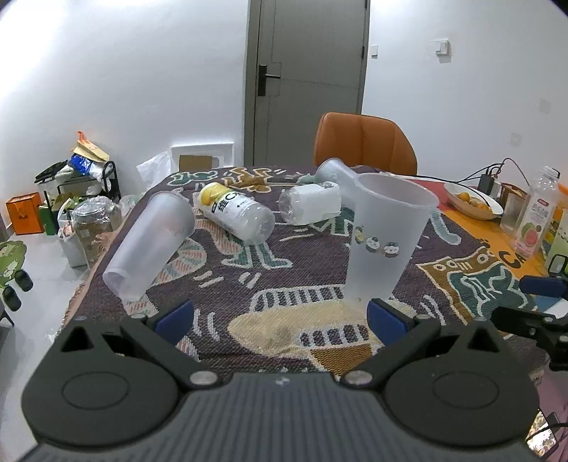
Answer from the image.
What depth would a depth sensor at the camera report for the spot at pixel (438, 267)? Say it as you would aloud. thirty-six centimetres
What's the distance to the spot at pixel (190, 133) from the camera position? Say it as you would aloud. one hundred sixty-four centimetres
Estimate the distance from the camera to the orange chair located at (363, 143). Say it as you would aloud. ninety-eight centimetres
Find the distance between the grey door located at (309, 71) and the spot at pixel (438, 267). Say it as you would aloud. one hundred sixty-nine centimetres
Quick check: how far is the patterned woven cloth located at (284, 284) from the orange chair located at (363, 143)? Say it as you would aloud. eighty-five centimetres
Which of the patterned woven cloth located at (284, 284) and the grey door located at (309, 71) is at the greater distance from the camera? the grey door
